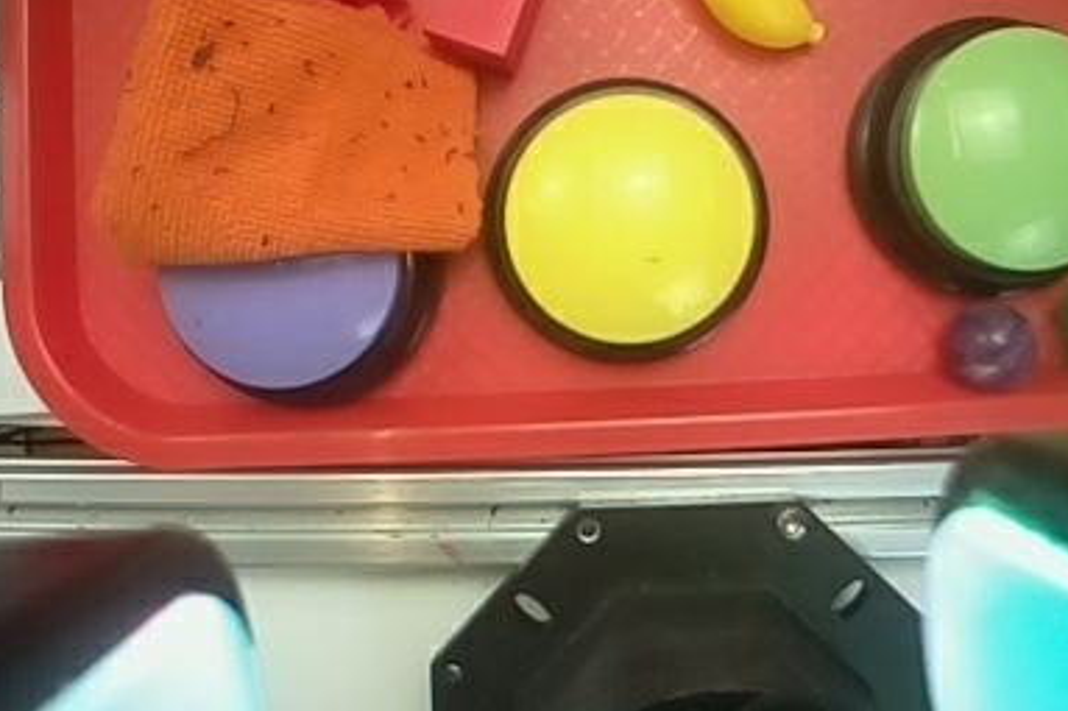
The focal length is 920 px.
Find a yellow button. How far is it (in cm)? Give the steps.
Position in the image: (628, 213)
Endpoints: (626, 85), (626, 361)
Size in pixels = 361 - 85 = 276 px
Physical size ≈ 8.1 cm
Depth = focal length · physical size / size in pixels = 920 · 8.1 / 276 = 27.0 cm
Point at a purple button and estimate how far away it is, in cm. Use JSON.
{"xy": [288, 322], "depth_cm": 25.9}
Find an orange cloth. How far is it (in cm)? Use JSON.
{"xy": [294, 124], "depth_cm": 23.7}
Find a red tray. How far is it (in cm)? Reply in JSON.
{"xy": [43, 386], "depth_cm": 27.7}
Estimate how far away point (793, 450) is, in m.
0.290
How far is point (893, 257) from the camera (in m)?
0.293
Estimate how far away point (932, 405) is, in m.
0.284
